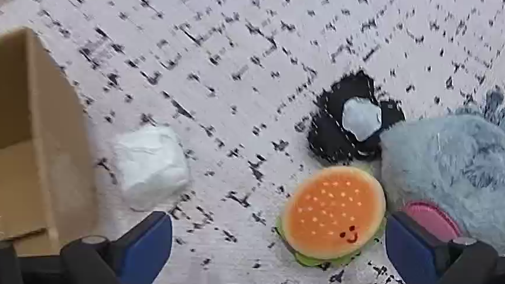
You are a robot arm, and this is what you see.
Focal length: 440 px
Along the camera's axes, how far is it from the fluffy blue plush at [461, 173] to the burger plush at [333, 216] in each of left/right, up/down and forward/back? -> 0.064 metres left, 0.023 metres down, 0.014 metres forward
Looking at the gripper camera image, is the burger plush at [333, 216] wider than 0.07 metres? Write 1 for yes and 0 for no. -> 0
